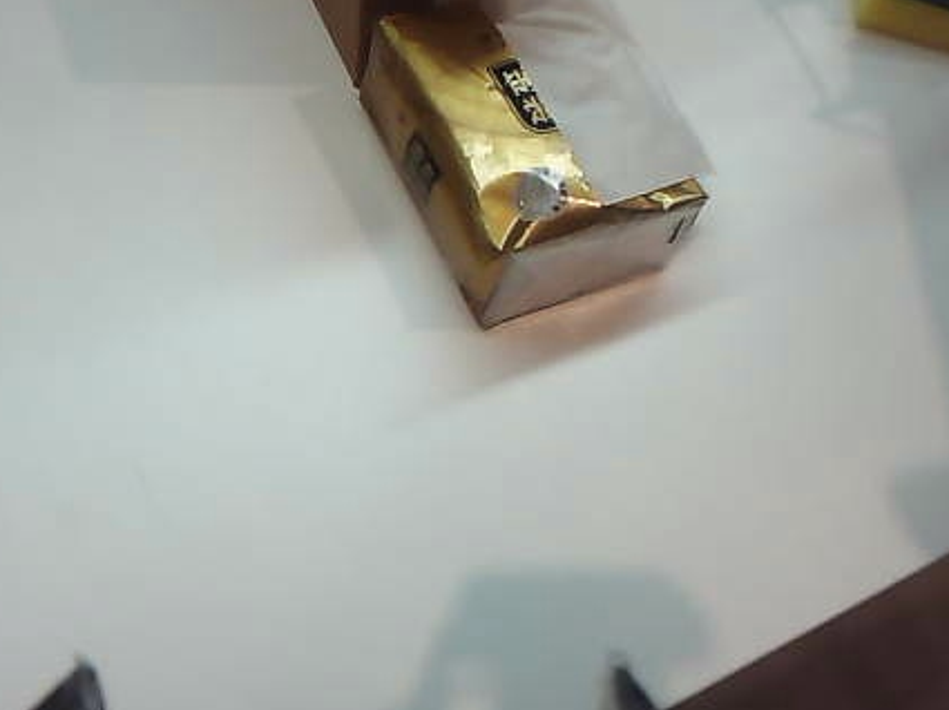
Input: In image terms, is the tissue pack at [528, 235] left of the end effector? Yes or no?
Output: No.
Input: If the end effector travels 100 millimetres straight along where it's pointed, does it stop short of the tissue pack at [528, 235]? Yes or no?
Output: Yes.
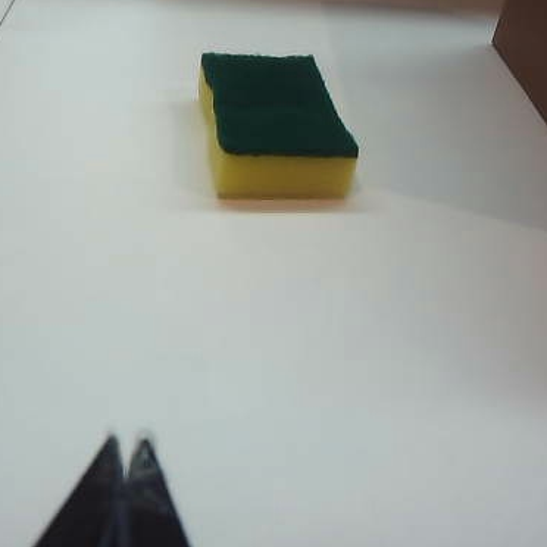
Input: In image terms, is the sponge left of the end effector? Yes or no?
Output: No.
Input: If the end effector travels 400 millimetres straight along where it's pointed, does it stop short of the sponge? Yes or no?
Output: No.
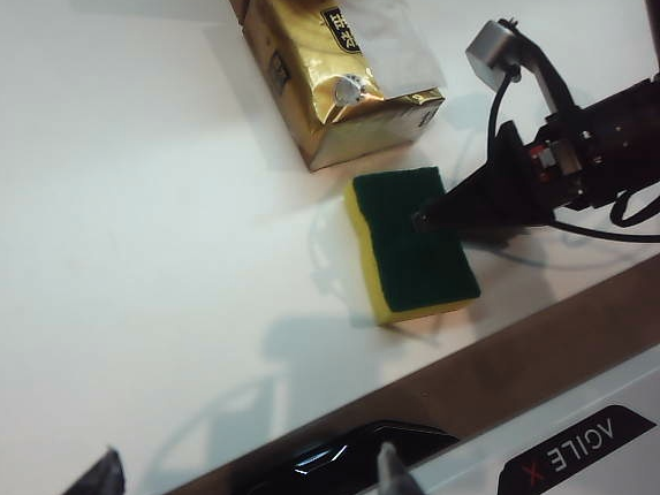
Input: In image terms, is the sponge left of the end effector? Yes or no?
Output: No.
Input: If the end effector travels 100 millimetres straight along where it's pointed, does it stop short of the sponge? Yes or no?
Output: Yes.
